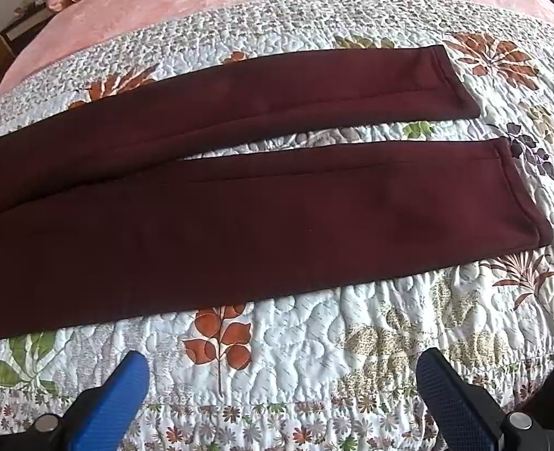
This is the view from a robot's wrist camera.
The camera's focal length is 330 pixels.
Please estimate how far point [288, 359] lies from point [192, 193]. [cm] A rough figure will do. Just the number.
18
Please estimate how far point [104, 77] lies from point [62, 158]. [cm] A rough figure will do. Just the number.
20
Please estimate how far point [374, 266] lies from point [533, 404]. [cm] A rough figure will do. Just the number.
19
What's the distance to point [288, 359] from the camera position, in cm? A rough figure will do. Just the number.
23
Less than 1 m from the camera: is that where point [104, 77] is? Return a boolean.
true
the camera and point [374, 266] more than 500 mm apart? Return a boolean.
false
